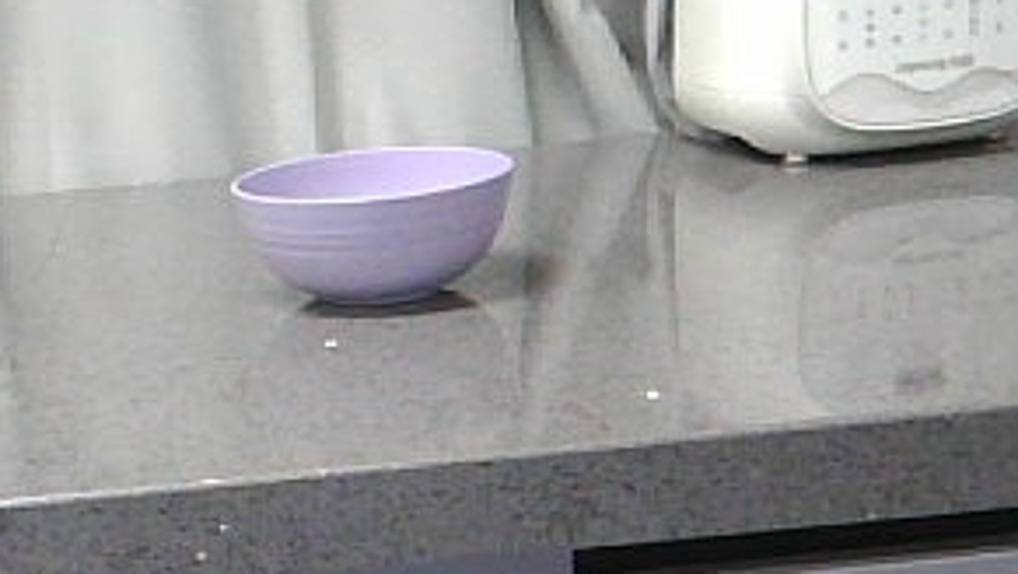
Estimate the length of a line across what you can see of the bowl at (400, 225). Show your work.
Real size ≈ 11.6 cm
Edge pixels: (246, 225), (498, 225)
Size in the image = 498 − 246 = 252 px
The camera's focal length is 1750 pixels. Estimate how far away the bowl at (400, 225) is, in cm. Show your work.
Distance = focal length × real size / size in the image = 1750 × 11.6 / 252 = 80.6 cm
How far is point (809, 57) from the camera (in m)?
1.002
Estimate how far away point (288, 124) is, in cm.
122.3
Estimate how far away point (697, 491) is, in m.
0.623
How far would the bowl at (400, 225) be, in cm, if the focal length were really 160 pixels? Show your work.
Distance = focal length × real size / size in the image = 160 × 11.6 / 252 = 7.4 cm
